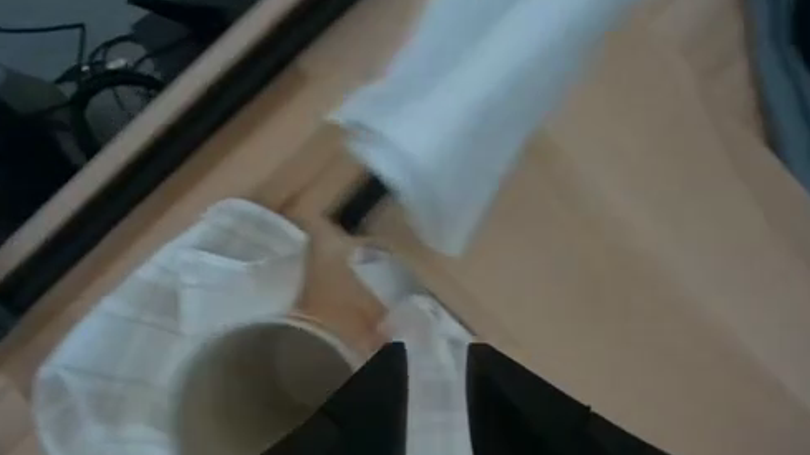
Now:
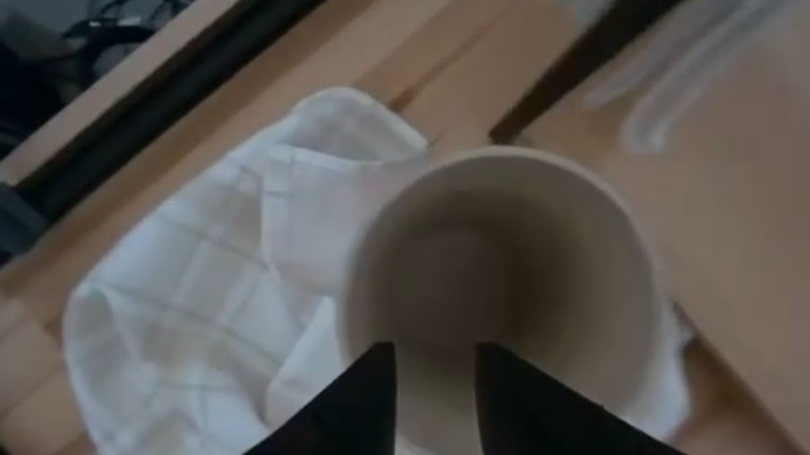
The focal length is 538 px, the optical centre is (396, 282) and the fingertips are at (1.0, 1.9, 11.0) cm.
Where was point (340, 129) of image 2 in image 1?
[238, 233]
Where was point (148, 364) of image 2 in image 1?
[98, 426]
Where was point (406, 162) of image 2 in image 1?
[292, 255]
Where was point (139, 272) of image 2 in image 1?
[87, 355]
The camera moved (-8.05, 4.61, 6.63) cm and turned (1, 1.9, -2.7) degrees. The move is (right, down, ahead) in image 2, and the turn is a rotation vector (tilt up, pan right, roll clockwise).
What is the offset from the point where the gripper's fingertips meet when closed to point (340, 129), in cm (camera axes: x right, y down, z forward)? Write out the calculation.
Same point in image 1: (238, 233)
Lens distortion: small
With the camera's turn undone = (238, 233) rotated by (-1, -1.9, 2.7) degrees = (221, 234)
Shift in x = 221 - 340 = -119 px
Pixels from centre = 221 - 396 = -175 px
Depth = (focal length * move right - pixels from centre * move ahead) / shift = (538 * (-8.05) - (-175) * 6.63) / (-119) = (-4330.9 - (-1160.25)) / (-119) = -3170.65 / (-119) = 26.6 cm
Right of the camera = (x - centre x) * depth / focal length = (340 - 396) * 26.6 / 538 = -2.8 cm
Down from the camera = (y - centre y) * depth / focal length = (129 - 282) * 26.6 / 538 = -7.6 cm
Offset = (right, down, depth) - fingertips = (-2.8, -7.6, 26.6) - (1.0, 1.9, 11.0) = (-3.8, -9.5, 15.6) cm
If I closed now, would that point be between the fingertips? no
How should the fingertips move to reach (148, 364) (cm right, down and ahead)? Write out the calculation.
Same point in image 1: (98, 426)
Lens distortion: small
With the camera's turn undone = (98, 426) rotated by (-1, -1.9, 2.7) degrees = (66, 424)
Shift in x = 66 - 148 = -82 px
Pixels from centre = 66 - 396 = -330 px
Depth = (focal length * move right - pixels from centre * move ahead) / shift = (538 * (-8.05) - (-330) * 6.63) / (-82) = (-4330.9 - (-2187.9)) / (-82) = -2143 / (-82) = 26.1 cm
Right of the camera = (x - centre x) * depth / focal length = (148 - 396) * 26.1 / 538 = -12.0 cm
Down from the camera = (y - centre y) * depth / focal length = (364 - 282) * 26.1 / 538 = 4.0 cm
Offset = (right, down, depth) - fingertips = (-12.0, 4.0, 26.1) - (1.0, 1.9, 11.0) = (-13.0, 2.1, 15.1) cm
If I closed now, would that point be between the fingertips? no
